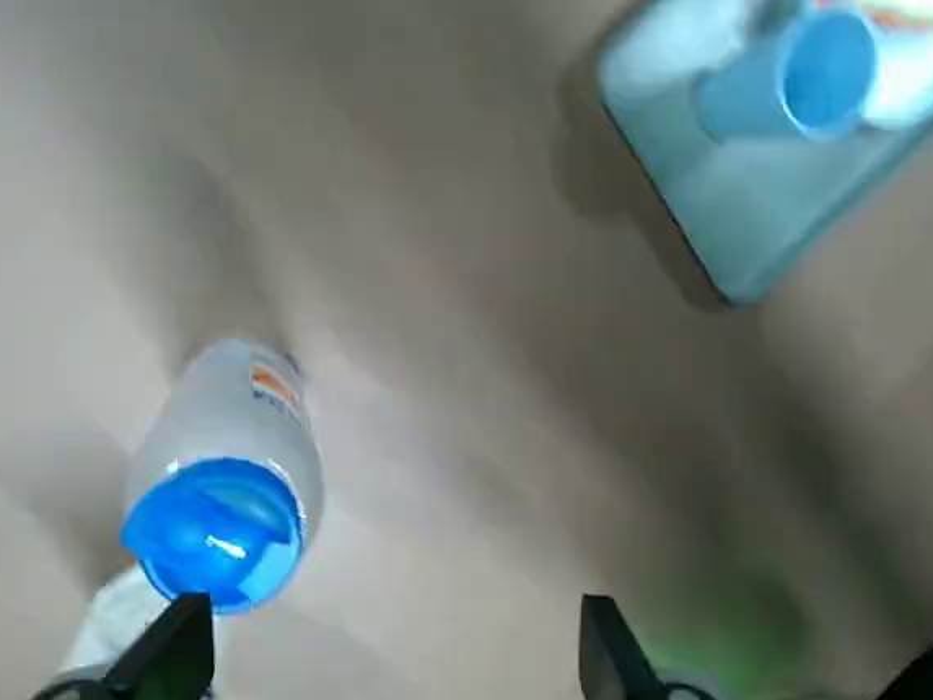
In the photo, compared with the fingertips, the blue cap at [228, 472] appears higher.
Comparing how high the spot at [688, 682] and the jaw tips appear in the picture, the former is lower.
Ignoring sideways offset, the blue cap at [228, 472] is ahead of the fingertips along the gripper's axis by 9 centimeters.
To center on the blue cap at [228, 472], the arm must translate left.
